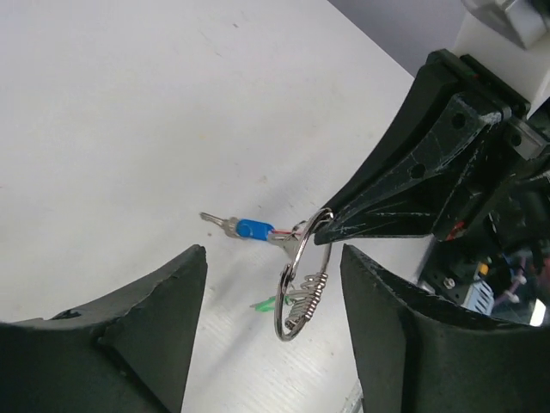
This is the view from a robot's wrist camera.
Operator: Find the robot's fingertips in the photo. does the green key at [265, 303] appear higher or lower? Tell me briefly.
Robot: In the photo, the green key at [265, 303] appears lower than the robot's fingertips.
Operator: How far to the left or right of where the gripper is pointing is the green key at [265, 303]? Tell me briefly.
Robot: From here, 1.2 cm left.
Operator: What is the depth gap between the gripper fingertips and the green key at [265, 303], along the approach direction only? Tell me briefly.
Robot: Approximately 7.6 cm.
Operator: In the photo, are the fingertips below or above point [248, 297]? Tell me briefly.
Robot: The fingertips appear above point [248, 297] in the photo.
